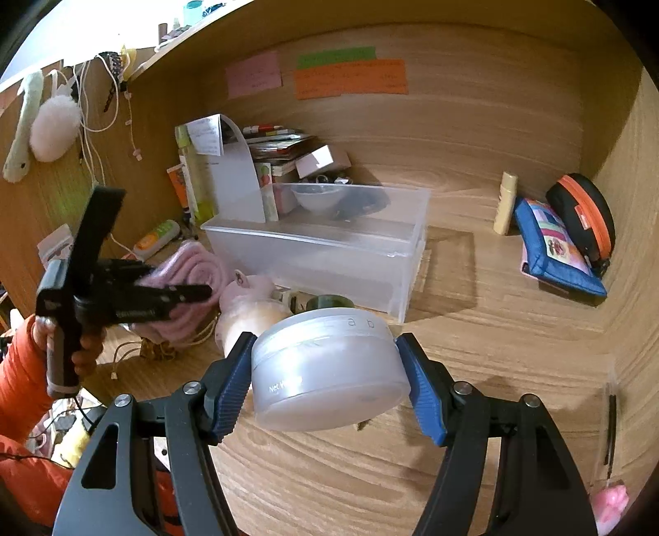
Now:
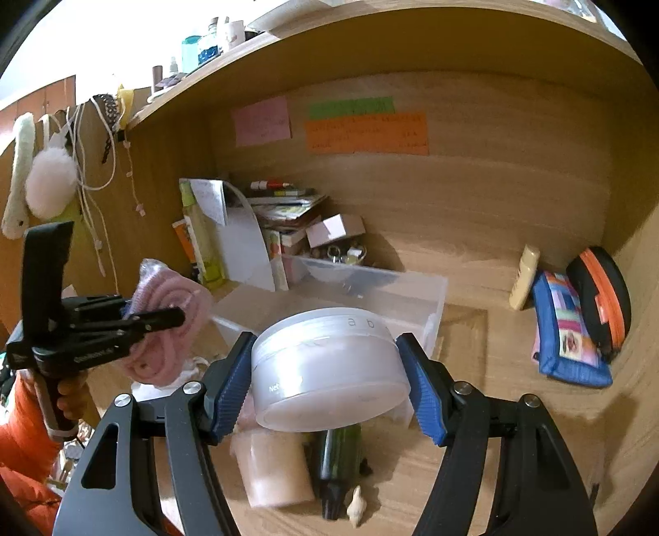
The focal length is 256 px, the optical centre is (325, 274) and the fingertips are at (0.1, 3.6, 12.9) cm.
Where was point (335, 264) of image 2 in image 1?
[323, 189]
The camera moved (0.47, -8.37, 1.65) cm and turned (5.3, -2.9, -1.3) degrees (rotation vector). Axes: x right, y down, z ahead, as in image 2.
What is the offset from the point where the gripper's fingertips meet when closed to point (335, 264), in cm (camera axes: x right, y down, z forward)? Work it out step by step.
In image 1: (323, 189)
Lens distortion: too large to triangulate
Depth by eye: about 35.6 cm
Right of the camera = (x - centre x) * depth / focal length = (335 - 325) * 35.6 / 256 = 1.4 cm
Down from the camera = (y - centre y) * depth / focal length = (264 - 274) * 35.6 / 256 = -1.4 cm
From the fingertips = (right, down, depth) - fingertips = (1.4, -1.4, 35.6) - (0.1, 3.6, 12.9) = (1.3, -5.0, 22.7) cm
Would the fingertips close on that exact spot? no
